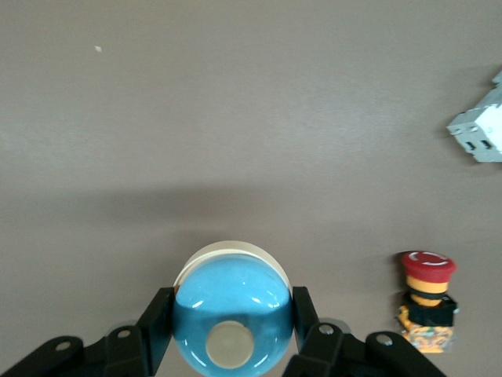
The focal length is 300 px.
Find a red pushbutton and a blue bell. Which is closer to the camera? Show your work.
Red pushbutton: at (426, 298), depth ≈ 24.1 cm
Blue bell: at (233, 310), depth ≈ 12.7 cm
Comparison: 12.7 < 24.1
Closer to the camera: blue bell
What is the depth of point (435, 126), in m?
0.255
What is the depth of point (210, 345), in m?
0.122
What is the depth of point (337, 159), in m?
0.259
